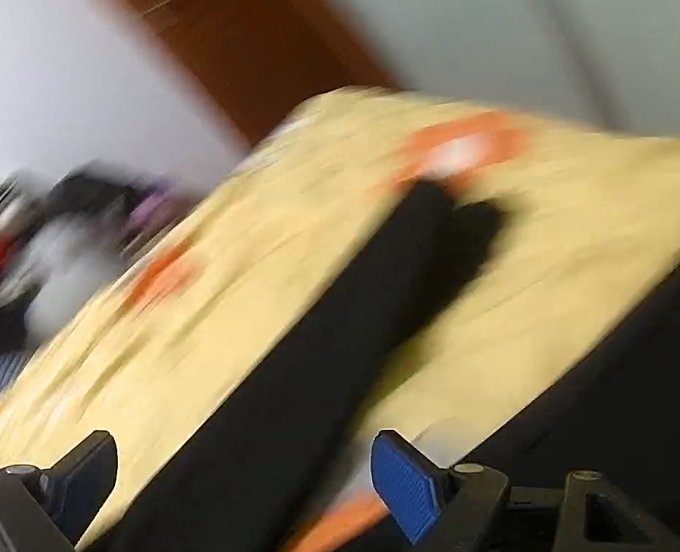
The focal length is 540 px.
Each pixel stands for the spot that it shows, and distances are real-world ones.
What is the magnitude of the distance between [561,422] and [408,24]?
3.695 ft

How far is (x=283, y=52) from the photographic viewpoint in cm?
229.1

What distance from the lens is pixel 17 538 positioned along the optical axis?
5.9 cm

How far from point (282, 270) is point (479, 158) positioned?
131 millimetres

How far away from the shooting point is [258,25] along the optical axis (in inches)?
87.69

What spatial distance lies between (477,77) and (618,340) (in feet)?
3.196

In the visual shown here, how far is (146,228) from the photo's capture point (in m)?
2.054

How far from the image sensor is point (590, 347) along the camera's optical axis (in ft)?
0.499

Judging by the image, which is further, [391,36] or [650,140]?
[391,36]

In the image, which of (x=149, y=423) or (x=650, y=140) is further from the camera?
(x=149, y=423)

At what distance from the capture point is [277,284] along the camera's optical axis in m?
0.316

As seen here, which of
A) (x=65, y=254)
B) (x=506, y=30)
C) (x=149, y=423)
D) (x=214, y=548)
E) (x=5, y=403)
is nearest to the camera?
(x=214, y=548)

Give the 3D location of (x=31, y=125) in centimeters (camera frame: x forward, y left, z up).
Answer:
(207.6, 132.8, 69.7)

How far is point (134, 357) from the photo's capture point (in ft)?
1.239

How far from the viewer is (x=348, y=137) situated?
0.420 m

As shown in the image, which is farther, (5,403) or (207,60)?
(207,60)

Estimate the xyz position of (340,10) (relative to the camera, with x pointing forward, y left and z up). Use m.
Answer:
(1.331, -0.024, 0.702)

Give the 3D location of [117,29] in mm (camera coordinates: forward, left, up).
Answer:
(2097, 931, 1113)

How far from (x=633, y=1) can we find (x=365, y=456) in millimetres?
591

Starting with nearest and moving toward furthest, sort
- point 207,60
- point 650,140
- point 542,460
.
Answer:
1. point 542,460
2. point 650,140
3. point 207,60

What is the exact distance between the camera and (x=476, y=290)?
0.672 ft

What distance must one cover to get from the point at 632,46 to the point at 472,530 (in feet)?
2.203

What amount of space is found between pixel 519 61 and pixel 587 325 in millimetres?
802
